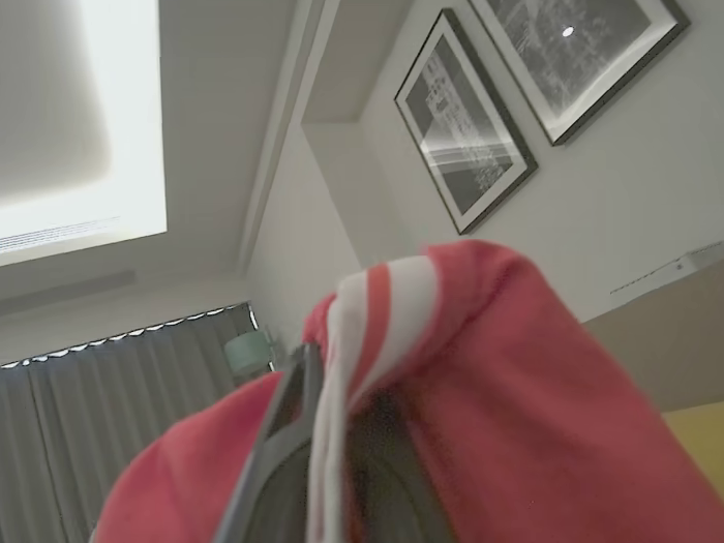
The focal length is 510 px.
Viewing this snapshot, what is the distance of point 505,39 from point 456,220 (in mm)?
581

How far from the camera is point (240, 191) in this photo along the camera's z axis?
9.656 feet

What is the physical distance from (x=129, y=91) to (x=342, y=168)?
981 millimetres

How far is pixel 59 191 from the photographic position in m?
2.541

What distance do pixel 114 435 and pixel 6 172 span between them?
175.7 centimetres

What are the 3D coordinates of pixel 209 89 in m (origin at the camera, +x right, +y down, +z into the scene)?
(-0.662, -0.786, 2.224)

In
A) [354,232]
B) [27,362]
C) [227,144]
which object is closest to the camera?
[354,232]

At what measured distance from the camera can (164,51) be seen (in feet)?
6.475

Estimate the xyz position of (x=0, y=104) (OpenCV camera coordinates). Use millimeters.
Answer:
(-1471, -683, 2002)

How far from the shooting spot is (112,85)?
2124 mm

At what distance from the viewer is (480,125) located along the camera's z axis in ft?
5.446

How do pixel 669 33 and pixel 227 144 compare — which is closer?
pixel 669 33

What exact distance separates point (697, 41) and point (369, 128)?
133.4 cm

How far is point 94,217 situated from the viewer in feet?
9.202

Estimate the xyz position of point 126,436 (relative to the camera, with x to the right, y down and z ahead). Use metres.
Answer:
(-1.550, 1.088, 3.149)

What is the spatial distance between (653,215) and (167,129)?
1.978 m

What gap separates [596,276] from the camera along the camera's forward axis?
4.719ft

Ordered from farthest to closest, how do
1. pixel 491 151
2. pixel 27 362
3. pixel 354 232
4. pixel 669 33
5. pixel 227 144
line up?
1. pixel 27 362
2. pixel 227 144
3. pixel 354 232
4. pixel 491 151
5. pixel 669 33

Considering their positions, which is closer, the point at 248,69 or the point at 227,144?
the point at 248,69

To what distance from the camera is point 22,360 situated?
3.109m

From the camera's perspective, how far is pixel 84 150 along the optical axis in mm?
2365

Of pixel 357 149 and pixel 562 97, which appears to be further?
pixel 357 149

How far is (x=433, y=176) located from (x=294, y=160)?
0.759 meters
